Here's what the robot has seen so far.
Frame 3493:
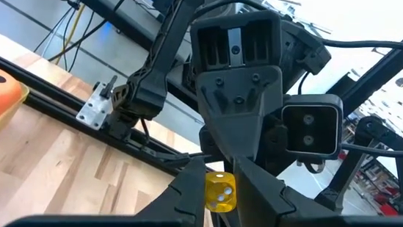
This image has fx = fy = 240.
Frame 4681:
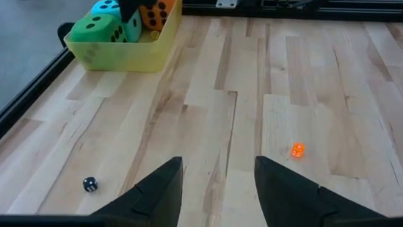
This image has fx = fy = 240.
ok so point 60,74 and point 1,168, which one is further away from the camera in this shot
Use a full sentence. Given point 60,74 and point 1,168, the farther one from the lens is point 60,74.
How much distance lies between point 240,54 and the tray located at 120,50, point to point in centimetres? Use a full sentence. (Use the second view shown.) The segment joining point 240,54 and the tray located at 120,50 has a length of 23.6 centimeters.
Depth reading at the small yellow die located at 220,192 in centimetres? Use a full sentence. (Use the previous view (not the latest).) The depth of the small yellow die located at 220,192 is 9.8 centimeters.
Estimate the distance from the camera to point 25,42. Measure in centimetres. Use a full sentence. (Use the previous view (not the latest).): The image puts point 25,42 at a depth of 205.2 centimeters.
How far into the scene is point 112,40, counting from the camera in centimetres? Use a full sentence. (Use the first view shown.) From where the picture was taken, point 112,40 is about 314.5 centimeters away.
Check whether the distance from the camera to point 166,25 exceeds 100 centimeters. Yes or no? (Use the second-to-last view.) no
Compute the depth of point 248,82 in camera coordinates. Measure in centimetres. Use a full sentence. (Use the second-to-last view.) The distance from the camera to point 248,82 is 16.1 centimeters.
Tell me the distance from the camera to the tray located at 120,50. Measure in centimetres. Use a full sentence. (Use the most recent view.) The tray located at 120,50 sits 43.3 centimeters from the camera.
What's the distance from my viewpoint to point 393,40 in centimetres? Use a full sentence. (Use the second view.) The camera is separated from point 393,40 by 50.1 centimeters.
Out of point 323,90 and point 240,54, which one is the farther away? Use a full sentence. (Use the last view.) Of point 323,90 and point 240,54, the one sitting further away is point 240,54.
